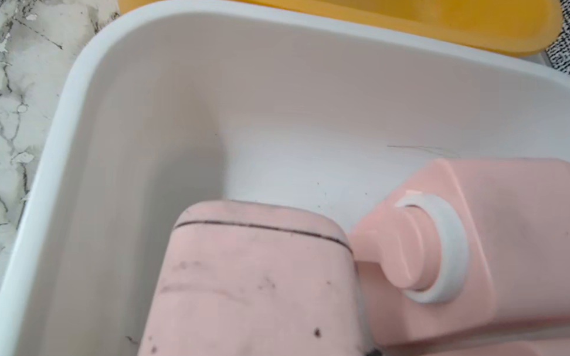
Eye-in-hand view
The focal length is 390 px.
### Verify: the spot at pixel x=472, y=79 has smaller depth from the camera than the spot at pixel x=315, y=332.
no

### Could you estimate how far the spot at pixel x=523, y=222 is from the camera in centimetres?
13.7 centimetres

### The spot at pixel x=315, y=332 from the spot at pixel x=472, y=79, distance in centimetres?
14.0 centimetres

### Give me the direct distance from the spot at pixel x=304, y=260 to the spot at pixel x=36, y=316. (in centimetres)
6.7 centimetres

